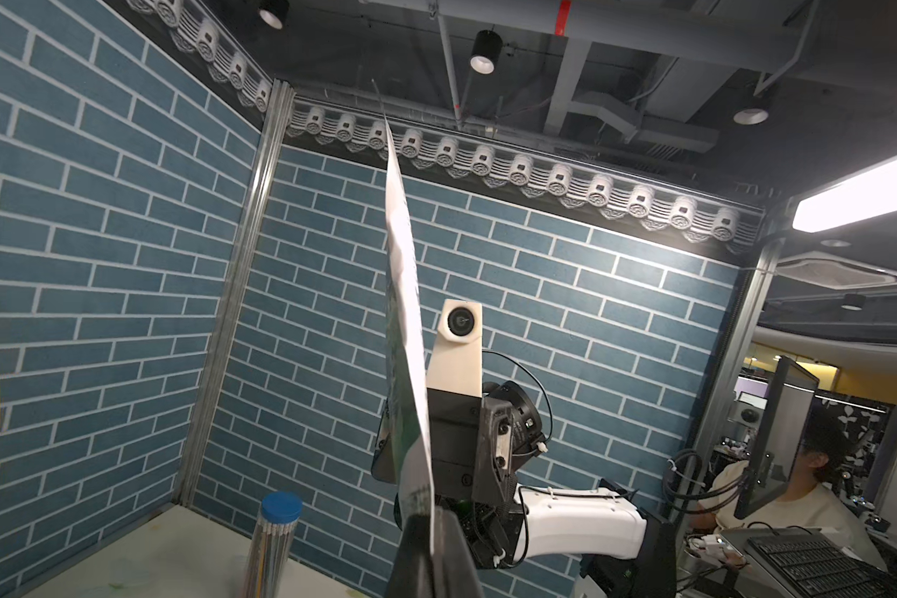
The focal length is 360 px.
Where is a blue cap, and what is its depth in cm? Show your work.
Position in the image: (282, 506)
Endpoints: (261, 508), (301, 508)
Apparent span = 301 - 261 = 40 px
Physical span ≈ 6.5 cm
Depth = focal length × physical span / apparent span = 360 × 6.5 / 40 = 58.5 cm
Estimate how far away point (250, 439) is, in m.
0.855
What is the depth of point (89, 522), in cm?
68.3
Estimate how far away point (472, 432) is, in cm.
26.1
